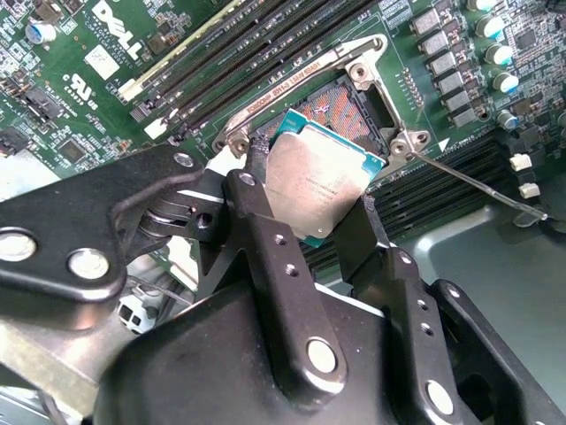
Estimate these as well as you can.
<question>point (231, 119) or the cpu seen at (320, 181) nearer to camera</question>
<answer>cpu seen at (320, 181)</answer>
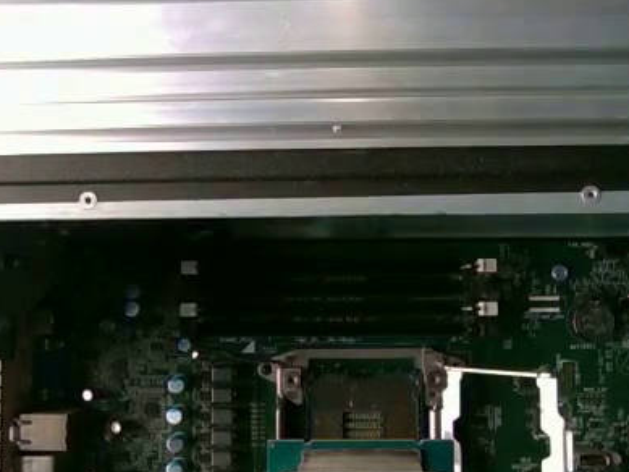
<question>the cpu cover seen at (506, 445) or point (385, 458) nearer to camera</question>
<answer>point (385, 458)</answer>
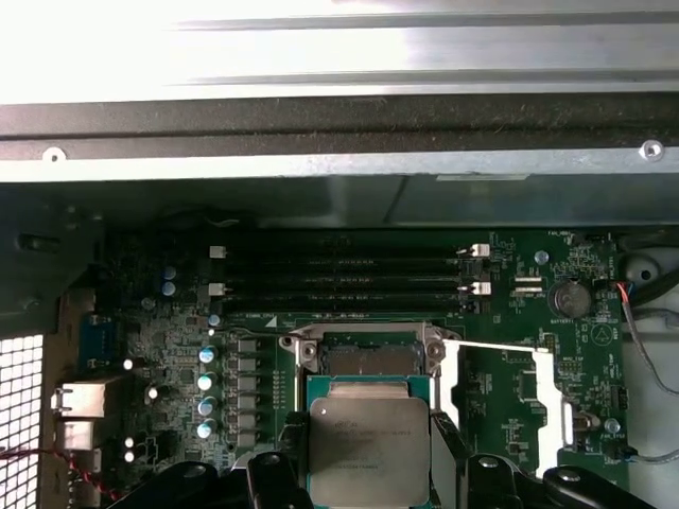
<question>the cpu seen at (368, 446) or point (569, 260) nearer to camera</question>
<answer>cpu seen at (368, 446)</answer>
